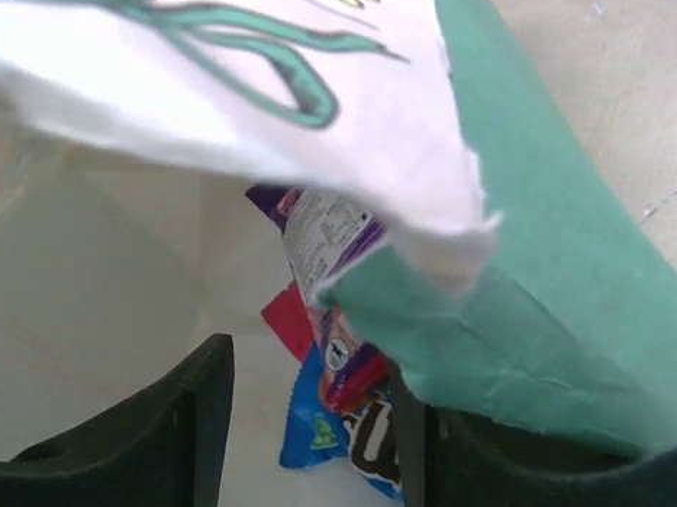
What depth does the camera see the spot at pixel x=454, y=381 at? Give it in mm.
Roughly 91 millimeters from the viewpoint.
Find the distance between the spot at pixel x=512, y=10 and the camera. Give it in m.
The spot at pixel x=512, y=10 sits about 0.304 meters away.
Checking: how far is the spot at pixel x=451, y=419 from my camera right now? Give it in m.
About 0.090 meters.
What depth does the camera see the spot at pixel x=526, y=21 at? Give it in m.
Somewhere near 0.297 meters.
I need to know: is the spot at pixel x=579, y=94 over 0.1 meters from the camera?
yes
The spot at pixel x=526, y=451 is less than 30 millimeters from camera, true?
no
